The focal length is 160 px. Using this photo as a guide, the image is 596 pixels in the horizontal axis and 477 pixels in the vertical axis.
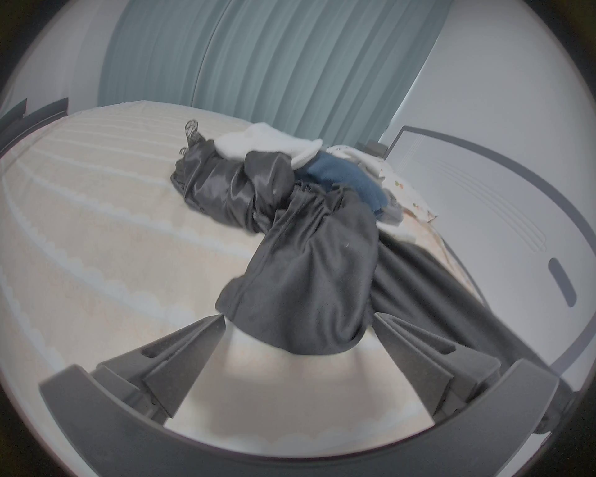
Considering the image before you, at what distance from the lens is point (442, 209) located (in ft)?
1.764

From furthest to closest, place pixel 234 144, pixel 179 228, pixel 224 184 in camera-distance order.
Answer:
pixel 234 144
pixel 224 184
pixel 179 228

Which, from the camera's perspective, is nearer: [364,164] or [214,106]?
[364,164]

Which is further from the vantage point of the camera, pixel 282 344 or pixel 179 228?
pixel 179 228

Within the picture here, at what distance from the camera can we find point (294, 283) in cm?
13.8

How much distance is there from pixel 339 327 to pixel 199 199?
0.631ft

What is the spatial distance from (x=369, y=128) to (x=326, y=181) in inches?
57.59

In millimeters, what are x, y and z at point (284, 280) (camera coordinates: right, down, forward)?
(-11, 36, 135)

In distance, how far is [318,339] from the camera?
0.115m

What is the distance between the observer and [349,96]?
3.421 ft

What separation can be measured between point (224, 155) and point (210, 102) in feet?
4.963

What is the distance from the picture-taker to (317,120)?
118.5 cm

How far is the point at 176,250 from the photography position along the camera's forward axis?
12.6cm

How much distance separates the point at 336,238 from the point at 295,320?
107mm

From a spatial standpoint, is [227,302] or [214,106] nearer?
[227,302]

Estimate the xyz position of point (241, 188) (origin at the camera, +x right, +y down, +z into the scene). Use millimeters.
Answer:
(-60, -53, 162)

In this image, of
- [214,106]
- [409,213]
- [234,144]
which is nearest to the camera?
[234,144]

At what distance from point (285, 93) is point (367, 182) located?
132.7 centimetres

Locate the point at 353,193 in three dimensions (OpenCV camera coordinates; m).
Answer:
(0.085, -0.070, 0.235)

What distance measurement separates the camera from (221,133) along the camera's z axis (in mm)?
456

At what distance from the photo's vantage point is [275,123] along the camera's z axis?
1197 mm

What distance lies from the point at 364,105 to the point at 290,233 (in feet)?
5.181

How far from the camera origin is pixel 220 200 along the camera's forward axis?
16.1cm
